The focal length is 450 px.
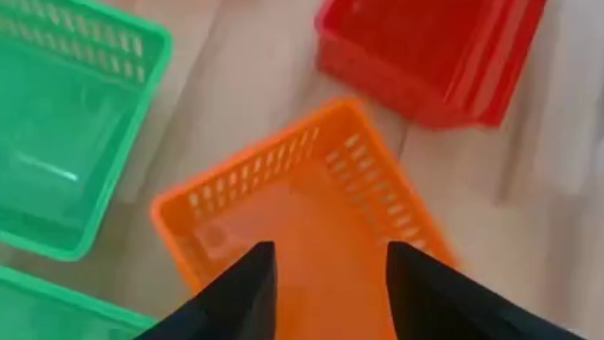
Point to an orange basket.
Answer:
[305,255]

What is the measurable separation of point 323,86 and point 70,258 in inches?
6.94

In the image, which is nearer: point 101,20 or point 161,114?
point 101,20

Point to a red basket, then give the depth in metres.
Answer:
(438, 17), 0.318 metres

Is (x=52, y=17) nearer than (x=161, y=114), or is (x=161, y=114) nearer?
(x=52, y=17)

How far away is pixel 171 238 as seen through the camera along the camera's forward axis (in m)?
0.190

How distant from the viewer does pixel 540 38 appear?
1.107 ft

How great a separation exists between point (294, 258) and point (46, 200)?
0.137 metres

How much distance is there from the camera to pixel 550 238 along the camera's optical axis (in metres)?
0.301

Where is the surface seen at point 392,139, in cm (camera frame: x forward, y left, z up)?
(29.1, -5.8, 2.0)

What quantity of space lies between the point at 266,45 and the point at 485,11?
0.160 meters

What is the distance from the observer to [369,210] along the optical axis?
10.34 inches

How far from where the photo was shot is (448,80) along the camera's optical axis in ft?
1.006

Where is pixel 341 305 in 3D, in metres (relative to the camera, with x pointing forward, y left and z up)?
(0.259, -0.023, -0.078)

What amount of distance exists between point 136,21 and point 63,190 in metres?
0.098

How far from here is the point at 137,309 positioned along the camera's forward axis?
0.767 ft

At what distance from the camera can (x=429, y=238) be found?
8.84 inches

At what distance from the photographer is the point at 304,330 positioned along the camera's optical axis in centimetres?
25.1

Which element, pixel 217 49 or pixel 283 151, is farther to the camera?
pixel 217 49
